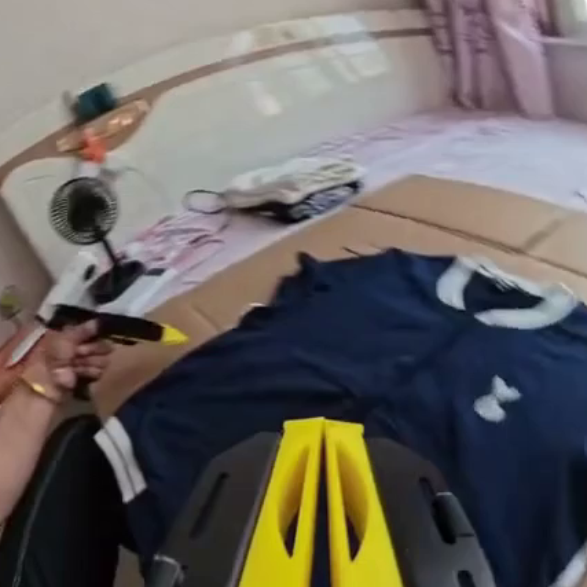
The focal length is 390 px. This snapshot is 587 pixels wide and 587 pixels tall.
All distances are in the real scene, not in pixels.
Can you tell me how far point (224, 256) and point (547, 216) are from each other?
2.912ft

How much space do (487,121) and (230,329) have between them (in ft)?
6.077

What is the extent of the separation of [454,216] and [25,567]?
1.245 metres

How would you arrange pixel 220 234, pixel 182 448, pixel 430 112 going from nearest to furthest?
pixel 182 448 → pixel 220 234 → pixel 430 112

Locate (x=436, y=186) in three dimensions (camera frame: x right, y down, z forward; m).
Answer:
(0.433, -0.356, 1.192)

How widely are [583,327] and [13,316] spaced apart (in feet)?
6.609

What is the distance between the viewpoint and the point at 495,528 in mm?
309

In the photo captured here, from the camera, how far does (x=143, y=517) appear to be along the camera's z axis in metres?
0.456

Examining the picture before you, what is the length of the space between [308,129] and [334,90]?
0.286 meters

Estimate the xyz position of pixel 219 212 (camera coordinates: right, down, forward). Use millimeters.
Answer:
(-284, -323, 1537)

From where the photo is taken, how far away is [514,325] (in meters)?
0.562

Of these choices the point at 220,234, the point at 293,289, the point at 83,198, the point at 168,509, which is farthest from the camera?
the point at 220,234

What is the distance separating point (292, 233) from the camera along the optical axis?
1193mm

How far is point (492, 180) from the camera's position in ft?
3.930

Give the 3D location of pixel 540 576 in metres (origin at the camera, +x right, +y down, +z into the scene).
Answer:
(0.237, 0.245, 0.246)

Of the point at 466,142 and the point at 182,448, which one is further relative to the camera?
the point at 466,142

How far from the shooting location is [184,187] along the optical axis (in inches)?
64.79

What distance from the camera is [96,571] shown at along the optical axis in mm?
548

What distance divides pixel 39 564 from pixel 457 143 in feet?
6.498

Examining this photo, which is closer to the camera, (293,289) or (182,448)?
(182,448)

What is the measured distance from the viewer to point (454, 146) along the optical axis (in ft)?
5.234

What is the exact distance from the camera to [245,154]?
176.3 cm

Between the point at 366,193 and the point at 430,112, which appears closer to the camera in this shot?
the point at 366,193
